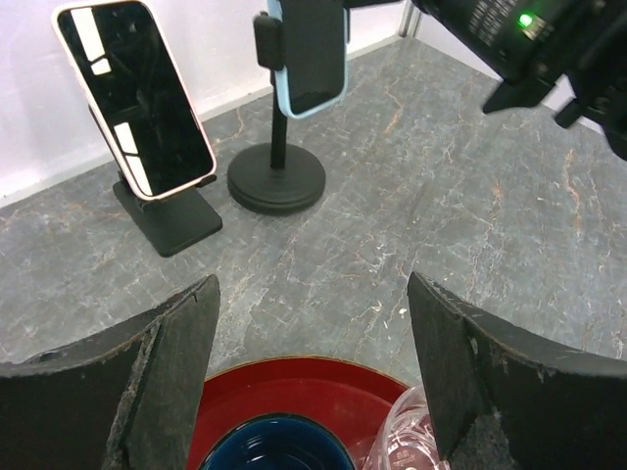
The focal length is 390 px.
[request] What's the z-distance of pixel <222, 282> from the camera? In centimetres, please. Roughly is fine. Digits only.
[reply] 36
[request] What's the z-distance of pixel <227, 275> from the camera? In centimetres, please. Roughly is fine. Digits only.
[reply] 37
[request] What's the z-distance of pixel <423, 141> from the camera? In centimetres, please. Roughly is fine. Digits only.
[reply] 54
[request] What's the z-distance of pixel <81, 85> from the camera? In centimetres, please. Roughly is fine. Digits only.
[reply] 28
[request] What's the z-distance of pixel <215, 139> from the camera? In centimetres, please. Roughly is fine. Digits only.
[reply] 49
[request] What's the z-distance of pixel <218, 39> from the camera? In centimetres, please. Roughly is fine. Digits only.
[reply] 49
